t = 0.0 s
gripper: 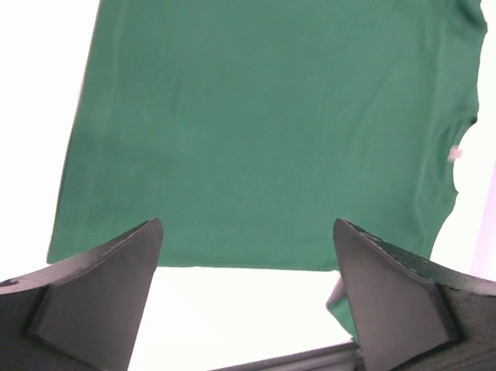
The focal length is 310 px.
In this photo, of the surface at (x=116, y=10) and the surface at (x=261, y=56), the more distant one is the surface at (x=261, y=56).
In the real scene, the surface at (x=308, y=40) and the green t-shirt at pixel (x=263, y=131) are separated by 12.4 cm, point to point.
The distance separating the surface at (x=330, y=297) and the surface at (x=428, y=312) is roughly 40.9 cm.
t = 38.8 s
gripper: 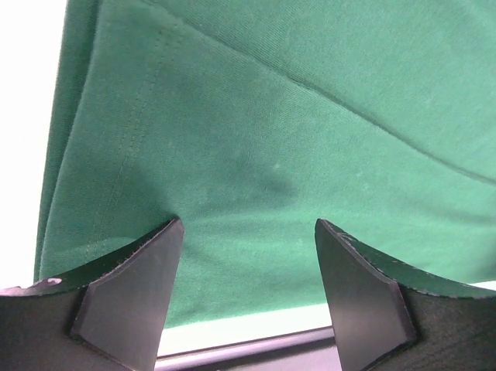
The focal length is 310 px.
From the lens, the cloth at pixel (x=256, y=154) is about 14.2 cm away.
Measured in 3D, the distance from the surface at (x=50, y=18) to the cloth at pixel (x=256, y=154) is 8.9 cm.
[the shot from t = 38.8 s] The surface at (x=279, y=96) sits 13.0 cm from the camera.
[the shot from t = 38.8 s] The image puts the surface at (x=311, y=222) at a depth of 18.8 cm.
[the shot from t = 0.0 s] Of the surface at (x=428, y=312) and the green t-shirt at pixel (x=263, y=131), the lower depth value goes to the surface at (x=428, y=312).
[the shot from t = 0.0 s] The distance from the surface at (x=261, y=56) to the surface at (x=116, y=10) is 14.6 cm.
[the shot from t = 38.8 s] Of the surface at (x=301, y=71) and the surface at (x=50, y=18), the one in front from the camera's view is the surface at (x=50, y=18).
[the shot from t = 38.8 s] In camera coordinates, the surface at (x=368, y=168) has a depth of 18.3 cm.
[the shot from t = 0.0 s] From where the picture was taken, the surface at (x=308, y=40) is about 35.1 cm away.
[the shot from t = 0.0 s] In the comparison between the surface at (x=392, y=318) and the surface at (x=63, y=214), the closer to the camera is the surface at (x=392, y=318).
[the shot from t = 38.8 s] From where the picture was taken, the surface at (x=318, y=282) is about 23.3 cm away.
